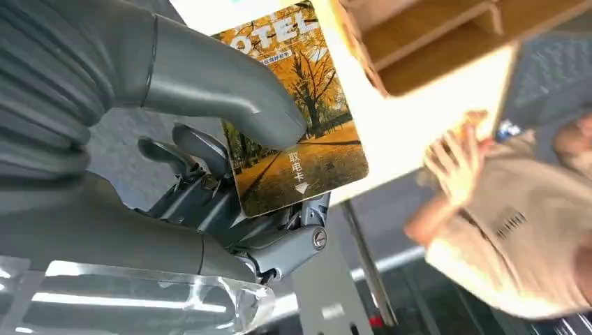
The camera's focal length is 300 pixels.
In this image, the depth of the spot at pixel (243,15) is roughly 30.6 centimeters.
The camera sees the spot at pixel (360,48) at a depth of 25.0 centimeters.
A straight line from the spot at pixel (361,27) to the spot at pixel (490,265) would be 62.4 centimeters long.
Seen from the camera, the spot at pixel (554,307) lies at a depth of 60.5 centimeters.
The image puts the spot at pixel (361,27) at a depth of 28.8 centimeters.
